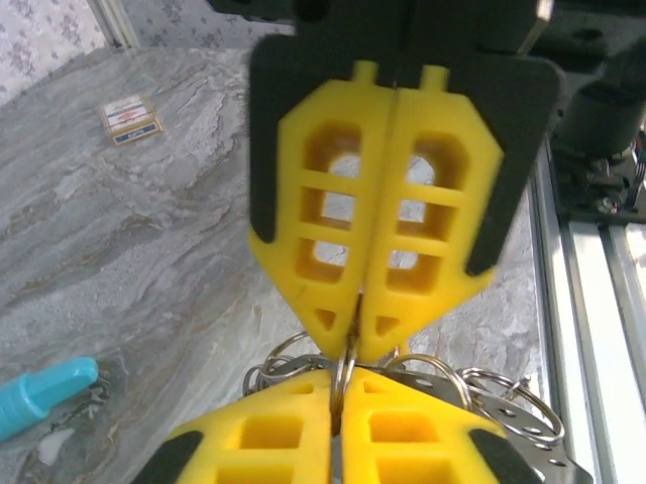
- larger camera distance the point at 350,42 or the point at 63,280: The point at 63,280
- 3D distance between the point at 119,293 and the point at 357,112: 0.32 meters
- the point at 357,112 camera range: 0.07 meters
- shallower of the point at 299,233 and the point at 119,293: The point at 299,233
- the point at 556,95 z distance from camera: 0.06 meters
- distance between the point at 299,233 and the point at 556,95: 0.05 meters
